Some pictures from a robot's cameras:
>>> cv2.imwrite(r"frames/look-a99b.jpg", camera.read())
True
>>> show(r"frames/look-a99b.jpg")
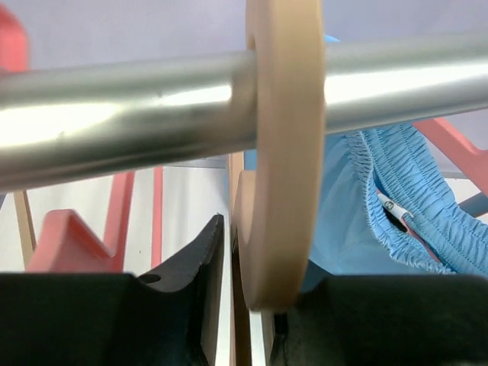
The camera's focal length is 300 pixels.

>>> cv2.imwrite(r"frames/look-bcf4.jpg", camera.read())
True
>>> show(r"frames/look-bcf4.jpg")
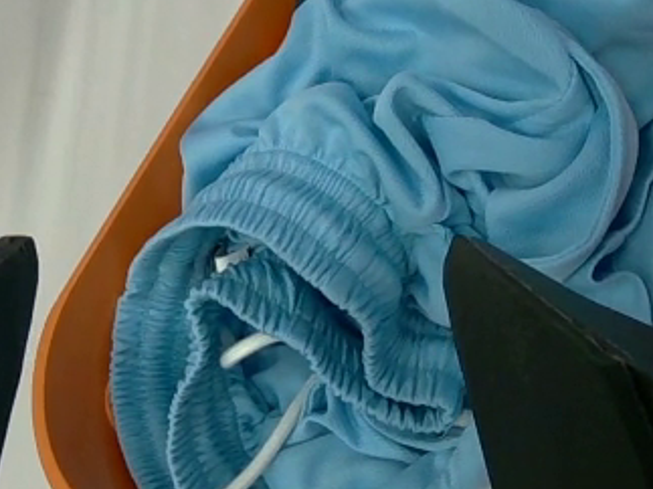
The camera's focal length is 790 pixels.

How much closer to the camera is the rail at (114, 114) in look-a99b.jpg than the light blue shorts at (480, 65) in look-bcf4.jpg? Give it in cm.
23.0 cm
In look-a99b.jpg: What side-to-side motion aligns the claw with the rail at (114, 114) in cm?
left by 2.1 cm
